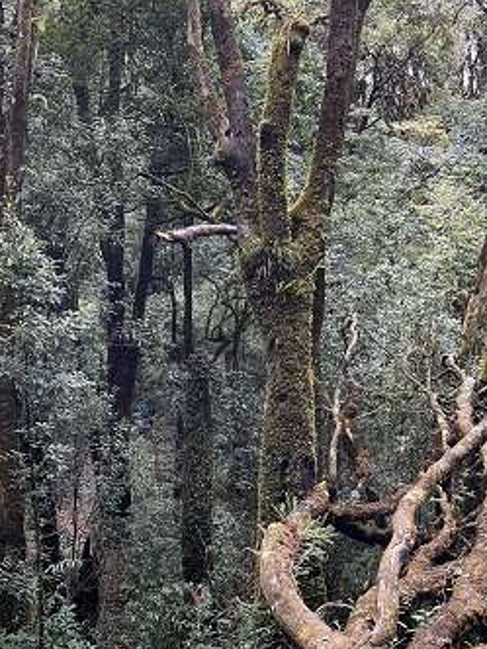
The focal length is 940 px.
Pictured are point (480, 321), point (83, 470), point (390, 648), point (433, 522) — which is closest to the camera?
point (390, 648)

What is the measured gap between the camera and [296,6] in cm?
1212

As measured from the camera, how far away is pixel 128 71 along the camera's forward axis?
13.1 metres

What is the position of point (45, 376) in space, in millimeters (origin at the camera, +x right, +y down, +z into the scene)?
(-1848, 486, 8699)

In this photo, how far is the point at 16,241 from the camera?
27.1 feet

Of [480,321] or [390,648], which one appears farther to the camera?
[480,321]

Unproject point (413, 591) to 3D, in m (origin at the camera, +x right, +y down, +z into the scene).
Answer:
(1.02, 1.61, 5.63)

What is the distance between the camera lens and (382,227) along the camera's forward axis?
11.4 m

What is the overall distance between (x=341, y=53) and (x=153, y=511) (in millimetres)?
6545

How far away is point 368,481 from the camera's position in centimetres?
884

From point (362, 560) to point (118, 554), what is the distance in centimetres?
334

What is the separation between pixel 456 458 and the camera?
252 inches

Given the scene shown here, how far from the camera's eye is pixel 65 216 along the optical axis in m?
11.7

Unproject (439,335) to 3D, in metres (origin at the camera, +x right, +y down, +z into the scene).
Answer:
(2.03, 0.12, 9.82)

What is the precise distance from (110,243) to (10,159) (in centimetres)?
337

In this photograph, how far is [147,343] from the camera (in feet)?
43.7

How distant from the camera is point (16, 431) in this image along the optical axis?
8813 millimetres

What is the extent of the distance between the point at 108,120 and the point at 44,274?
4673 millimetres

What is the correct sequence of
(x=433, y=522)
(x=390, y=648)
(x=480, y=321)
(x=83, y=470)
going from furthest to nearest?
(x=83, y=470) → (x=480, y=321) → (x=433, y=522) → (x=390, y=648)

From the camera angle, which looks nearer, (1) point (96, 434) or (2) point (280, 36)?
(2) point (280, 36)

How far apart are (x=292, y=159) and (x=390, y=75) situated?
13.8ft

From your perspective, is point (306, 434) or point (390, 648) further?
point (306, 434)

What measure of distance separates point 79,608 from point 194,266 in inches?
250
